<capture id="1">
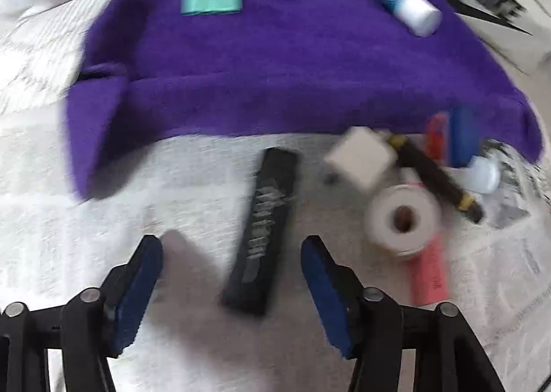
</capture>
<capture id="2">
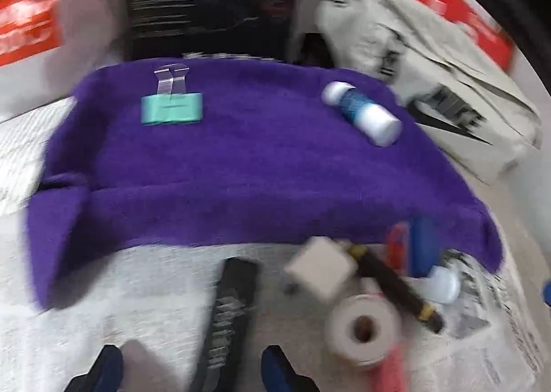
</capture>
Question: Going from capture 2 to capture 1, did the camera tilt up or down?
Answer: down

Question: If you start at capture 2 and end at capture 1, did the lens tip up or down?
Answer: down

